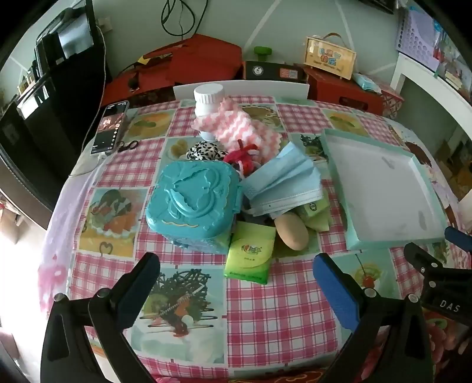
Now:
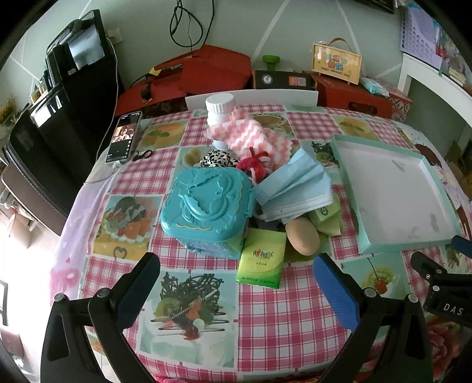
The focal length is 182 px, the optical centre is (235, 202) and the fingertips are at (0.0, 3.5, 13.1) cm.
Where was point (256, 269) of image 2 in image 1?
[244, 265]
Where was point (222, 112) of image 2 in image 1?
[211, 103]
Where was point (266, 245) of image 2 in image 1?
[254, 240]
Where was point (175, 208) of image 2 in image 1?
[161, 203]
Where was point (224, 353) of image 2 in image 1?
[214, 350]
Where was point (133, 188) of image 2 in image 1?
[118, 181]
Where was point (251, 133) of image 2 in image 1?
[240, 125]
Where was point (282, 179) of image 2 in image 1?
[271, 173]
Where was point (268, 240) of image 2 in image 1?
[257, 235]
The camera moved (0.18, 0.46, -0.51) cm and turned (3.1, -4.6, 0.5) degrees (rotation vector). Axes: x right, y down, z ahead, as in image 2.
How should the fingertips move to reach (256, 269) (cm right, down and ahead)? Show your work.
In image 1: (244, 265)
Lens distortion: small
Without the rotation = (244, 265) rotated by (-3.1, 4.6, -0.5) degrees = (260, 277)
Disparity in y = 277 - 269 = 8 px, too small to triangulate
Depth ≈ 18.1 cm
Right of the camera ≈ 2.2 cm
Down from the camera ≈ 7.1 cm
Offset = (right, down, depth) - fingertips = (2.2, 7.1, 18.1) - (0.0, 3.5, 13.1) = (2.2, 3.6, 5.0) cm
Is that point where the fingertips would close? no
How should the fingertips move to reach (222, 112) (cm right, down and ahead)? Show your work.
In image 1: (211, 103)
Lens distortion: too large to triangulate
Depth ≈ 27.3 cm
Right of the camera ≈ -2.1 cm
Down from the camera ≈ -15.0 cm
Offset = (right, down, depth) - fingertips = (-2.1, -15.0, 27.3) - (0.0, 3.5, 13.1) = (-2.1, -18.5, 14.2) cm
Is that point where the fingertips would close? no
